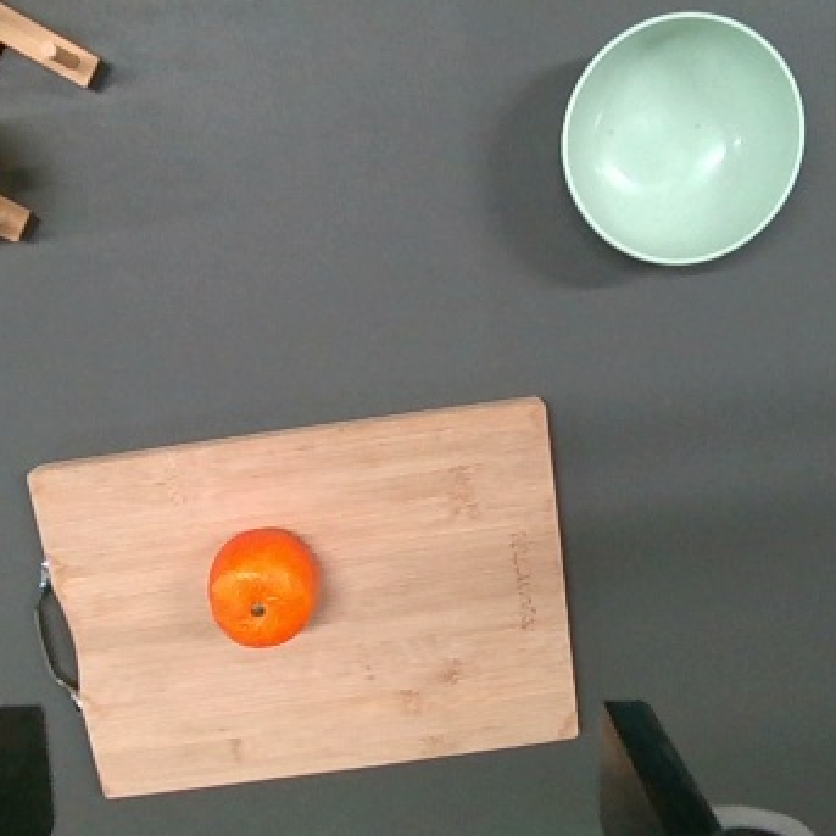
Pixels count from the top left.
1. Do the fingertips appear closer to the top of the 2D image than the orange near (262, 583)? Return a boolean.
false
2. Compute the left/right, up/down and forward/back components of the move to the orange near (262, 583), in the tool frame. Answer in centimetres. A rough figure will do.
left: 6 centimetres, down: 8 centimetres, forward: 39 centimetres
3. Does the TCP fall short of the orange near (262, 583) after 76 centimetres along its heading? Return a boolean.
false
